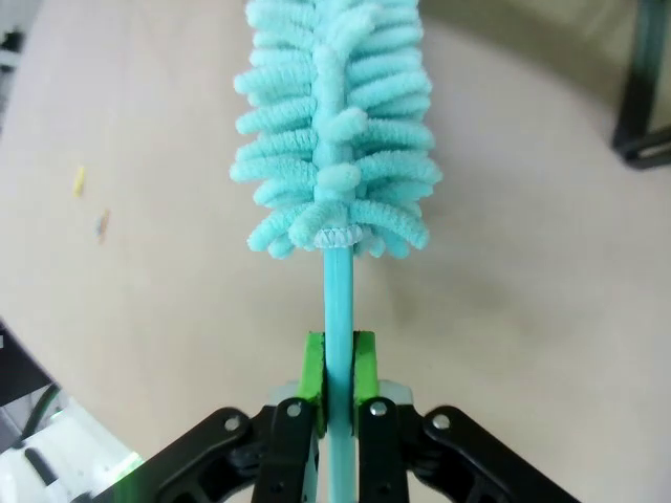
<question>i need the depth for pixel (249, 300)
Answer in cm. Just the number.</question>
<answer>25.6</answer>
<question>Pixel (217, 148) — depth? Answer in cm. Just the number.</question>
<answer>24.5</answer>
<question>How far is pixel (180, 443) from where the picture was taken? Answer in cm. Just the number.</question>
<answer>8.8</answer>
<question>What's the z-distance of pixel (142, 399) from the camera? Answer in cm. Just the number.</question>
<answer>30.4</answer>
